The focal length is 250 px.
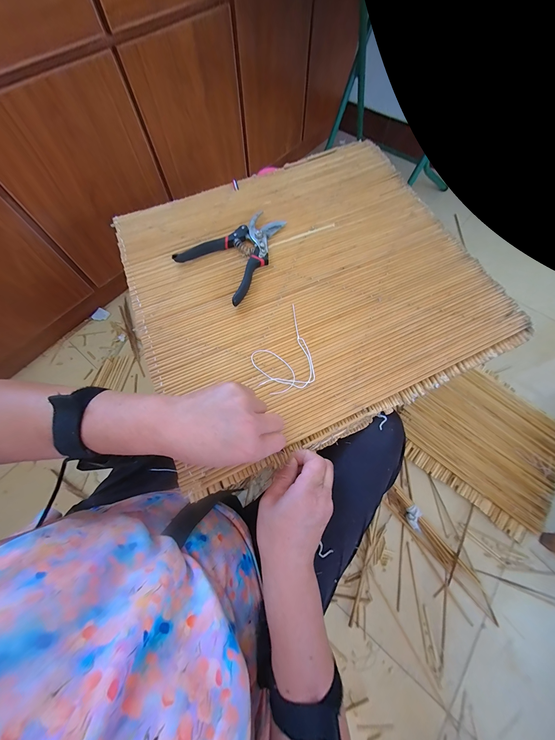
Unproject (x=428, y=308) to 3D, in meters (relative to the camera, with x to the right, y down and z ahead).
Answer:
(0.228, -0.092, 0.381)

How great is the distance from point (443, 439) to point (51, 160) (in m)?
1.226

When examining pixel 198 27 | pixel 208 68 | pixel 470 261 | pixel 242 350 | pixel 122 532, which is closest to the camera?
pixel 122 532

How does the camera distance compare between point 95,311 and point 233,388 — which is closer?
point 233,388

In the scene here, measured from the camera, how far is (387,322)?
37.5 cm

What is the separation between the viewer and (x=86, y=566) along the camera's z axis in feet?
0.695

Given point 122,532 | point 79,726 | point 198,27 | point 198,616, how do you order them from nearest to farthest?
point 79,726
point 198,616
point 122,532
point 198,27

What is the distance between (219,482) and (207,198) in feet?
1.633

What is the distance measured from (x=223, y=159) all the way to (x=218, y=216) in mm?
678

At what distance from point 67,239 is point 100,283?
0.134 meters

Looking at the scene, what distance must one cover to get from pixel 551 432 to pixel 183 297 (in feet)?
3.438

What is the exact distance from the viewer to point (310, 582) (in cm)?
24.1

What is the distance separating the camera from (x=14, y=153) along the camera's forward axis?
534mm

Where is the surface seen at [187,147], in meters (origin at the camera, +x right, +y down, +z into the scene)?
(-0.291, -0.720, 0.813)

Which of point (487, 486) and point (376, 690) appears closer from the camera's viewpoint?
point (376, 690)

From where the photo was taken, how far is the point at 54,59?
48.0cm

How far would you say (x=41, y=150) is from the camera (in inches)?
22.14

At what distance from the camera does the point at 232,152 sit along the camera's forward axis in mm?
941

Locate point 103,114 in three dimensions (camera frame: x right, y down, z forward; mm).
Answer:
(-416, -612, 602)

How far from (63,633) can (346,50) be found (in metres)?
1.765

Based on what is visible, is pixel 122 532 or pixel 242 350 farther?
pixel 242 350

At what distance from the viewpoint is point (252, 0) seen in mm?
710

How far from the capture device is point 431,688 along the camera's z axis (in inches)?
21.32
